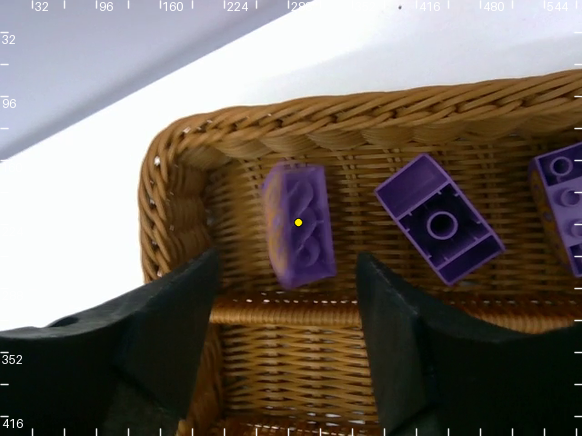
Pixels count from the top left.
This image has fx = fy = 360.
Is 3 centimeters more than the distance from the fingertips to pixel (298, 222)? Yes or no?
No
